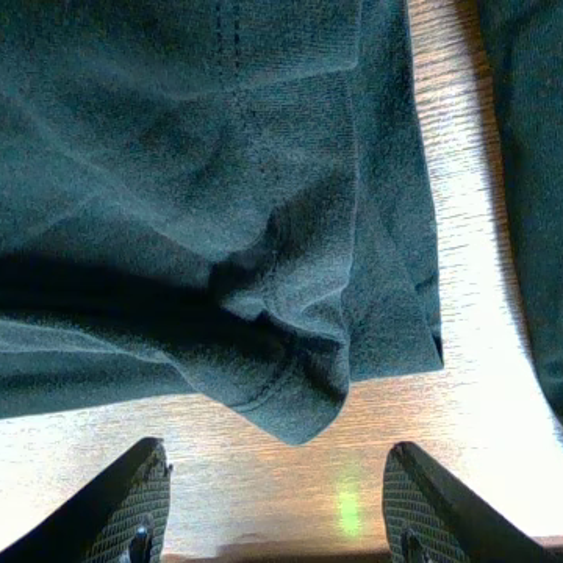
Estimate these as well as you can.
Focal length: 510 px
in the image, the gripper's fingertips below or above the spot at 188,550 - above
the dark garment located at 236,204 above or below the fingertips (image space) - above
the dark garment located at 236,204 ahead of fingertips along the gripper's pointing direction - 5 cm
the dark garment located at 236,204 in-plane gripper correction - 1 cm to the left, 4 cm up
